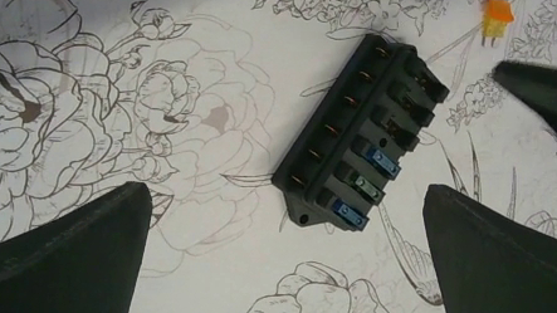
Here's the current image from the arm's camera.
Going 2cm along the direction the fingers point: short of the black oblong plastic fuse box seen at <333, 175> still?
Yes
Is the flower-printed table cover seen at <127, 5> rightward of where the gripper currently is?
No
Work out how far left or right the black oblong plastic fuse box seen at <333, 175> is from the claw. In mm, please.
It's 27mm to the right.
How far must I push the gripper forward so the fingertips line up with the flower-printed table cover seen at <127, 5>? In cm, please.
The flower-printed table cover seen at <127, 5>: 8.4cm.
